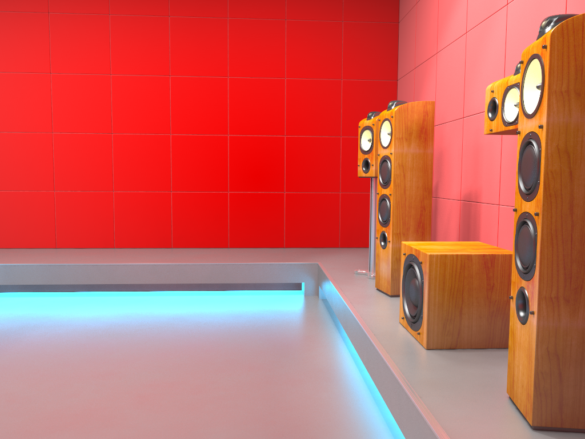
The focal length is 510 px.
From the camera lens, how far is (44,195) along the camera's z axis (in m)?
4.39

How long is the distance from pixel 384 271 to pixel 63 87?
3.23 m

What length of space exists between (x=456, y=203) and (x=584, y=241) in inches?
77.5

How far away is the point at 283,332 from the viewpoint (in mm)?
2893

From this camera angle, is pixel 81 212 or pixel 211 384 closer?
pixel 211 384

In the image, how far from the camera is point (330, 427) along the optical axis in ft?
5.92

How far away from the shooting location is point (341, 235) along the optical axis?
4593 mm

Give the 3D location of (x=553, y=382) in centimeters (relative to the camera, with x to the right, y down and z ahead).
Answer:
(65, 41, 127)

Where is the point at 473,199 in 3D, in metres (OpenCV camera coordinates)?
(1.04, -0.12, 2.91)

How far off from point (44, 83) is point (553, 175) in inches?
168

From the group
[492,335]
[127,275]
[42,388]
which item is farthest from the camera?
[127,275]

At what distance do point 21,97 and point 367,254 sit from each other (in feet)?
10.6

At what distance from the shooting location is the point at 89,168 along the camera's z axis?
4396mm

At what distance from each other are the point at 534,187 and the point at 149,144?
368 cm

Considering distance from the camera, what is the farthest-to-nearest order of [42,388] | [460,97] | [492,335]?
[460,97] → [42,388] → [492,335]

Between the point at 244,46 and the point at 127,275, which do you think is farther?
the point at 244,46

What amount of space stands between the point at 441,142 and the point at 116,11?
293 centimetres

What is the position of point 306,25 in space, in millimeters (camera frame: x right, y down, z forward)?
(122, -1691, 4416)

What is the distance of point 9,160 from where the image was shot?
4.34 meters

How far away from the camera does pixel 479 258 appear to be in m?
1.87

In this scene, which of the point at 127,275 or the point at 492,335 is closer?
the point at 492,335

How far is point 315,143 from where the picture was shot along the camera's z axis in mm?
4507

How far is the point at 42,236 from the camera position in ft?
14.5
